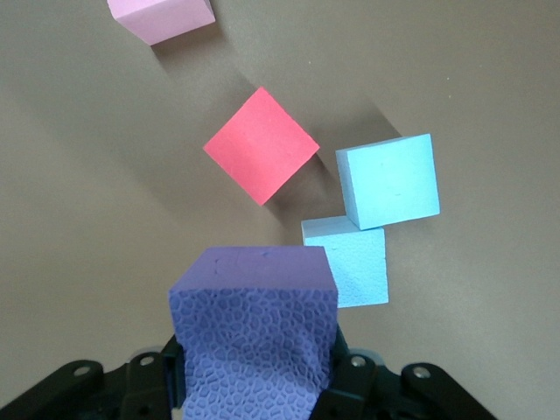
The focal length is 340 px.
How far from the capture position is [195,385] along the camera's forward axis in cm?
12.9

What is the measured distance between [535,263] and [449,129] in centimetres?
15.4

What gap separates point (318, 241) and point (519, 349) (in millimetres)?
249

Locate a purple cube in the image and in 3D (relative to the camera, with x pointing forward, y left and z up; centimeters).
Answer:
[253, 328], at (12.5, 1.1, -4.2)

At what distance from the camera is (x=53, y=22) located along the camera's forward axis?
0.941ft

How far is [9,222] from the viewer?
1.042ft

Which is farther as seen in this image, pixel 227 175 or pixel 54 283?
pixel 54 283

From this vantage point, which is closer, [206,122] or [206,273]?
[206,273]

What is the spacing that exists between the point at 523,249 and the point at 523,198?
49 millimetres

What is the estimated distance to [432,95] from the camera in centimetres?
29.3

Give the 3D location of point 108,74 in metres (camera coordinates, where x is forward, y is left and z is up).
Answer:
(0.294, 0.153, 0.121)

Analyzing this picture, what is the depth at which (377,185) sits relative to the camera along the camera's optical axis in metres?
0.248

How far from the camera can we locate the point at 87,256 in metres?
0.323

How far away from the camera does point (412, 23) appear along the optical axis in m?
0.283

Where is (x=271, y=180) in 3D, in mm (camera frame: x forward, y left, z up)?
(249, 8, 24)

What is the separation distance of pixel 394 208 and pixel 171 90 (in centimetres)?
21.3

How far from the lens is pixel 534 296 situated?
0.324 meters

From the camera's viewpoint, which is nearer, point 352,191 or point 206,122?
point 352,191
